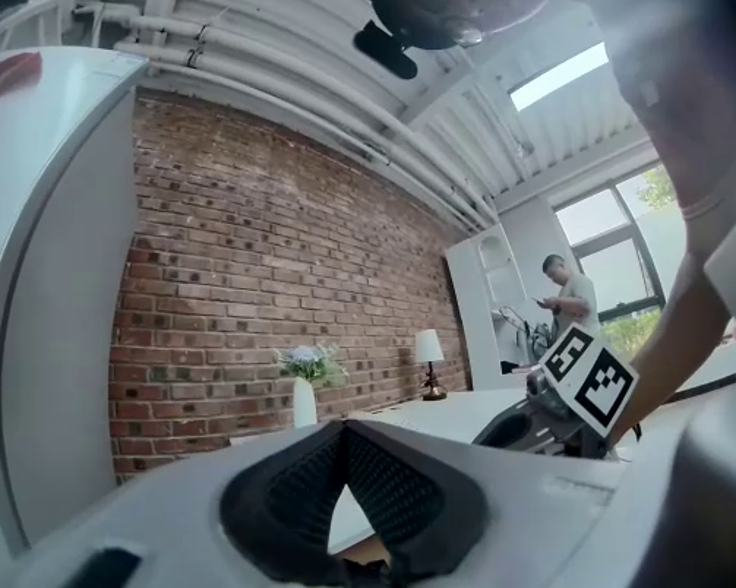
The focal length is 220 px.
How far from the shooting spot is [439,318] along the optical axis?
1.694 metres

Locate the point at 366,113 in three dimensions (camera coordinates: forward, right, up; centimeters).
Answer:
(154.6, 3.3, 146.0)

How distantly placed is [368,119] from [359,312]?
5.246 feet

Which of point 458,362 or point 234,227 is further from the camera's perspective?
point 458,362

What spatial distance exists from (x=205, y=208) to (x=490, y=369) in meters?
2.040

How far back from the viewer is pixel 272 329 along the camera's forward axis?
0.801 metres

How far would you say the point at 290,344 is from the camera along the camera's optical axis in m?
0.832

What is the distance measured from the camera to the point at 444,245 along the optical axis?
222.6 centimetres

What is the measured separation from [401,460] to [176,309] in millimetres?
835

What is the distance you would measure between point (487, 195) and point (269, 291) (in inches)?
120.05

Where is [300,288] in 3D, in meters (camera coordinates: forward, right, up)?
(0.950, -0.297, 0.026)

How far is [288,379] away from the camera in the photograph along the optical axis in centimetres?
77.6

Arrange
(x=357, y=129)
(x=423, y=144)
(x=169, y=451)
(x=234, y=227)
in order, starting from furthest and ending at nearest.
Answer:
(x=423, y=144) > (x=357, y=129) > (x=234, y=227) > (x=169, y=451)

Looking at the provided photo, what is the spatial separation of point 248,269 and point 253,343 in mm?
301

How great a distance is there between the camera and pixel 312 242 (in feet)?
3.555

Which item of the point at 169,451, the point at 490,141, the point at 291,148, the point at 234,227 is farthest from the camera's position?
the point at 490,141

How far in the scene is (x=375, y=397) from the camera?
1035 mm

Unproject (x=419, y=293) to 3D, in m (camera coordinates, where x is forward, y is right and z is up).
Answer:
(1.593, 0.368, 0.008)

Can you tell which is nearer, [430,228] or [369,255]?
[369,255]

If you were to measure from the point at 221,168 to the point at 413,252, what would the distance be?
138.6 cm

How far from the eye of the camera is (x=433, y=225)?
2.221 m

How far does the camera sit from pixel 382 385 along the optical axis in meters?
1.092

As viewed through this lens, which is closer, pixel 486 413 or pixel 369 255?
pixel 486 413
